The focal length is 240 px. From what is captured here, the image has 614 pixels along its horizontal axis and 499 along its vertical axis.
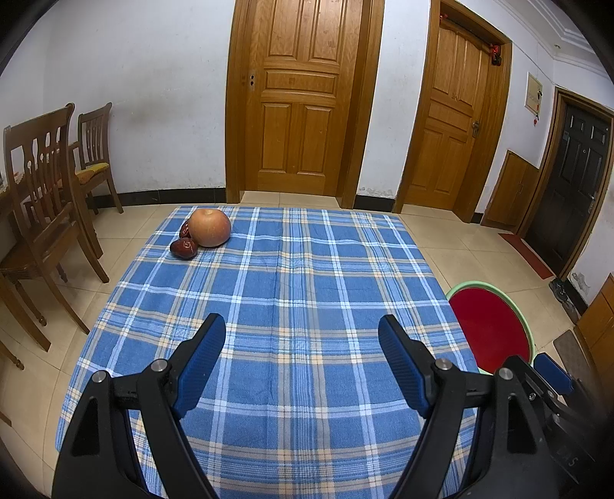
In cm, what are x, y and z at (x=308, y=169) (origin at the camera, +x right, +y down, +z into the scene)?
(3.3, -68.5, 183.6)

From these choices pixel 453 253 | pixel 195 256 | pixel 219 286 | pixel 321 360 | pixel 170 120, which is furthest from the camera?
pixel 453 253

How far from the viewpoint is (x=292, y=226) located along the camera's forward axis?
0.472 meters

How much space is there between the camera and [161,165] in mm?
1456

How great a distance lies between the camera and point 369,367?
0.248m

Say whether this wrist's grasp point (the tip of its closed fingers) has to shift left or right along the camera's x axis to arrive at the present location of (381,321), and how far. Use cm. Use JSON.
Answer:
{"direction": "right", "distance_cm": 3.9}

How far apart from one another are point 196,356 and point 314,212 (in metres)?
0.469

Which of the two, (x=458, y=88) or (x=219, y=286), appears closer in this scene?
(x=219, y=286)

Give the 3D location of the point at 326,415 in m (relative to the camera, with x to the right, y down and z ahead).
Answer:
(0.023, 0.164, 0.199)

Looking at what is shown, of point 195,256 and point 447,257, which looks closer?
point 195,256

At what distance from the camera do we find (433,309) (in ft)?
1.062

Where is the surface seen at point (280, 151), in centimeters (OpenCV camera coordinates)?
(-18.8, -80.8, 173.0)

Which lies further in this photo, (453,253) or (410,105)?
(453,253)

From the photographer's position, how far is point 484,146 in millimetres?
1562

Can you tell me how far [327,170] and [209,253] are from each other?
5.398 ft

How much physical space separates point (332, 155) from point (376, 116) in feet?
1.627

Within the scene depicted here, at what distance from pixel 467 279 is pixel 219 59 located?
2162 millimetres

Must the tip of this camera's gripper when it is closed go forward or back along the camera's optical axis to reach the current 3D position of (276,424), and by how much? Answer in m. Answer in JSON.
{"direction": "forward", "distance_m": 0.056}

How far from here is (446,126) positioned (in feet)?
5.220

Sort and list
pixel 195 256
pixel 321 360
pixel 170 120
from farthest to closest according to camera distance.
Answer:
pixel 170 120, pixel 195 256, pixel 321 360

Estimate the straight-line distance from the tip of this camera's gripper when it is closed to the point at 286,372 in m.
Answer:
0.144

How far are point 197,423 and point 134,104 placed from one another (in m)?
1.923

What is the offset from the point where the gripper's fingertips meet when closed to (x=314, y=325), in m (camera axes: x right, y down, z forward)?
(0.013, 0.057, 0.162)

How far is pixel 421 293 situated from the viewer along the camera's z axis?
35.0cm

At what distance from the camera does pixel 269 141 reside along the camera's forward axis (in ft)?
5.489

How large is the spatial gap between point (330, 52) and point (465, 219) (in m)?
1.982

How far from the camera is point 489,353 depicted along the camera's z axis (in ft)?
1.302
